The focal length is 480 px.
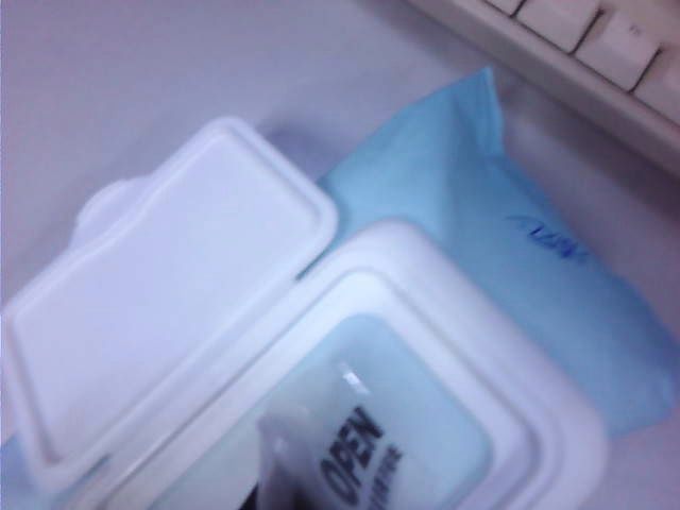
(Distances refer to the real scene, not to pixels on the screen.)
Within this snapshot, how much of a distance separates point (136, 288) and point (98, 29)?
0.362 ft

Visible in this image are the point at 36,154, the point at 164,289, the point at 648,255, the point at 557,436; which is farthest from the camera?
the point at 648,255

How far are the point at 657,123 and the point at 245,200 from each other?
0.469 feet

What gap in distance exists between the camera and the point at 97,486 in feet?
0.366

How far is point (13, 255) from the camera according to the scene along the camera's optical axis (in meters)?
0.166

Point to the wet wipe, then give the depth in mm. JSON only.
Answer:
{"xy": [279, 456], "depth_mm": 87}

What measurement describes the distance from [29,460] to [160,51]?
142mm

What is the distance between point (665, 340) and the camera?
14.3cm

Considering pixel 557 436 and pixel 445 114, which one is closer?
pixel 557 436

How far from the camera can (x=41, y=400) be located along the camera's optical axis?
0.129 m

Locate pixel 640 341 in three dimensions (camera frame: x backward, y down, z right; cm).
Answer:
(-13.6, 2.5, 8.2)

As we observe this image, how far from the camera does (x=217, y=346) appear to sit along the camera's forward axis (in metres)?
0.117

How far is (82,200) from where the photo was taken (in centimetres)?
17.2

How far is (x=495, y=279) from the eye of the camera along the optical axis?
0.129 meters

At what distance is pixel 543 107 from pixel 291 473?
0.566 feet

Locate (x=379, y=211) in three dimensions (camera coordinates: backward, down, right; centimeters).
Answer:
(-12.8, -1.1, 0.9)

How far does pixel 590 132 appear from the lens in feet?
0.647

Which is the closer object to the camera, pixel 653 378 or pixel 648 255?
pixel 653 378
